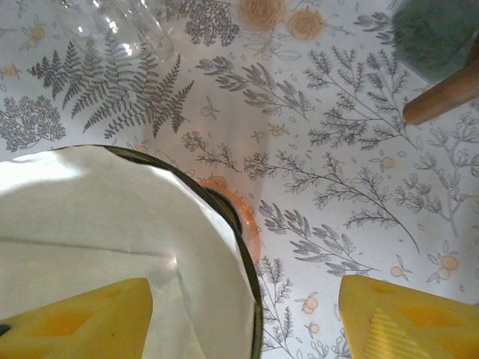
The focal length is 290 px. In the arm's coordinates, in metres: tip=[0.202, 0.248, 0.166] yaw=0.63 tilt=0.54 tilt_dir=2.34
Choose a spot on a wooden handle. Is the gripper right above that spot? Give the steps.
Wooden handle: at (459, 87)
Where the gripper would land: (245, 290)
Gap right in the picture ≈ 0.124 m
Gap up in the picture ≈ 0.095 m
Picture right, in the arm's axes = (cos(yaw), sin(yaw)) = (cos(0.63), sin(0.63)) = (0.808, 0.589)
Picture up, in the arm's axes = (-sin(yaw), cos(yaw)) = (-0.589, 0.808)
Move = gap right × picture right + gap up × picture up = 0.124 × (0.808, 0.589) + 0.095 × (-0.589, 0.808) = (0.044, 0.150) m
New position = tip + move = (0.202, 0.248) + (0.044, 0.150) = (0.246, 0.398) m
Length of the move = √(0.044² + 0.150²) = 0.156 m
Lined up (within 0.02 m)? 0.156 ≥ 0.02, so no
